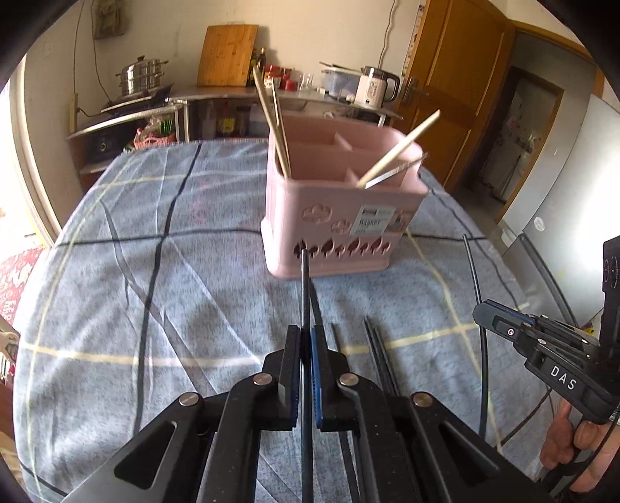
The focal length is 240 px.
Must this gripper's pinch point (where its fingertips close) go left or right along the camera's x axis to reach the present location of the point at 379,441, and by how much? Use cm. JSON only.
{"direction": "right", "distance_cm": 2.0}

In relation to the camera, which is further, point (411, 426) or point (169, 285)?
point (169, 285)

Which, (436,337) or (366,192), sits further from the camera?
(436,337)

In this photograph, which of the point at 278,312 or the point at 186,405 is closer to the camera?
the point at 186,405

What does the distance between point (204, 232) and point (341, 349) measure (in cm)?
19.9

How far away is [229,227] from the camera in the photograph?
0.273 metres

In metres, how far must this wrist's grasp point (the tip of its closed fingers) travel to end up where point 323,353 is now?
0.035

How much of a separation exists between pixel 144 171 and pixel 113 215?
13.4cm

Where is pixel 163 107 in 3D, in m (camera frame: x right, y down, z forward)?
(-0.655, -0.749, 0.744)

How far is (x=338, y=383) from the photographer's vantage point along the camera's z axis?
79 mm

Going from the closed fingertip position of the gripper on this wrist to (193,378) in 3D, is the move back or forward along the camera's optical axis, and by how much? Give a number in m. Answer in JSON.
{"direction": "forward", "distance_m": 0.031}

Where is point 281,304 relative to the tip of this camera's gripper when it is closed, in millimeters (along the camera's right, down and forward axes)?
(-24, -3, 89)

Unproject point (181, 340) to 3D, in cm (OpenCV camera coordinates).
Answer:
(-10.8, 6.0, 17.8)

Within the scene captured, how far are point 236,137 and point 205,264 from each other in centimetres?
137.8

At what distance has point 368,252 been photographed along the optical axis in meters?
0.254

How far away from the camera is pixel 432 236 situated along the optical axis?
33.8cm

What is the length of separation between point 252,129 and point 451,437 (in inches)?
61.85

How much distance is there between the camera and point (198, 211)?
28.1cm

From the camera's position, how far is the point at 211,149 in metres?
0.407

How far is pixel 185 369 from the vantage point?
0.164 meters

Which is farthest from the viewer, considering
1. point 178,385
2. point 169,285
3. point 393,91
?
point 393,91

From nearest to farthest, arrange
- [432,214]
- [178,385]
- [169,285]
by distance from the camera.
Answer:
[178,385] → [169,285] → [432,214]

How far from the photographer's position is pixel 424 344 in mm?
216

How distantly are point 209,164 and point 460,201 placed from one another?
2745 millimetres

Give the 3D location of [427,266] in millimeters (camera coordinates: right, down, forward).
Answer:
(160, -7, 291)

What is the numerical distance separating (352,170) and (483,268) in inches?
11.04

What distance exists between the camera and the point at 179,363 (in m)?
0.165
